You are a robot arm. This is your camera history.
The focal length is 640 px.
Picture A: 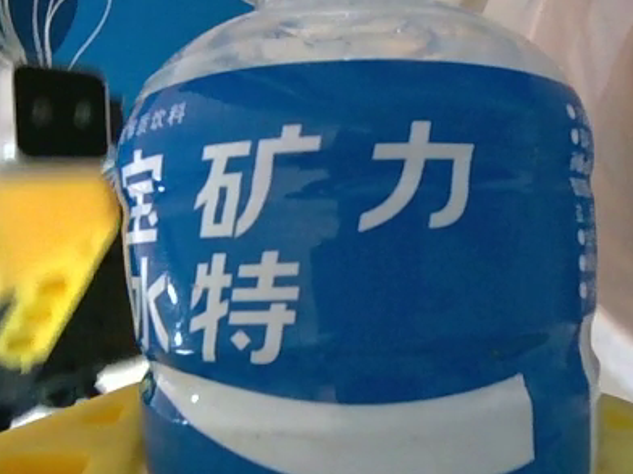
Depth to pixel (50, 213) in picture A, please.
6.9 inches or so.
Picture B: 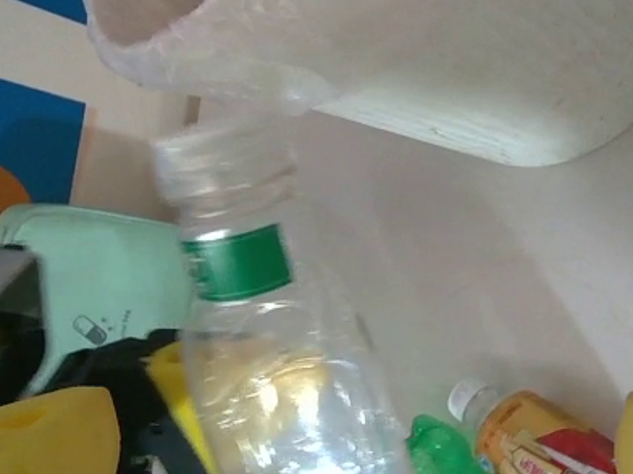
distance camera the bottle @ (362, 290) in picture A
2.3 inches from the camera.
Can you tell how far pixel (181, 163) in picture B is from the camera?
Its depth is about 7.1 inches.
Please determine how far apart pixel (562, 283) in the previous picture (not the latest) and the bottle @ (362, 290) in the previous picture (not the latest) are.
The distance is about 0.9 inches.
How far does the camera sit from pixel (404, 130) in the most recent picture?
That's 14.6 inches.
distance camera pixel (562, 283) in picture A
I'd estimate 2.6 inches.
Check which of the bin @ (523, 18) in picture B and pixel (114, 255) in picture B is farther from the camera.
I'd go with pixel (114, 255) in picture B.
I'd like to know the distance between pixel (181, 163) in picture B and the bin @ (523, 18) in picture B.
It comes to 7.5 inches.
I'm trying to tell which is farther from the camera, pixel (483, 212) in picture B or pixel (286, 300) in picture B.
Pixel (483, 212) in picture B.
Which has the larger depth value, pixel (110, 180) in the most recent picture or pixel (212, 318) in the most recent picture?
Pixel (110, 180) in the most recent picture is the more distant one.
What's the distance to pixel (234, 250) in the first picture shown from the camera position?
Close to 2.4 inches.
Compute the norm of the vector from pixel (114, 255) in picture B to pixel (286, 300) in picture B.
Looks like 22.6 inches.
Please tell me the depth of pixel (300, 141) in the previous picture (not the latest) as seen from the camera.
2.4 inches, roughly.
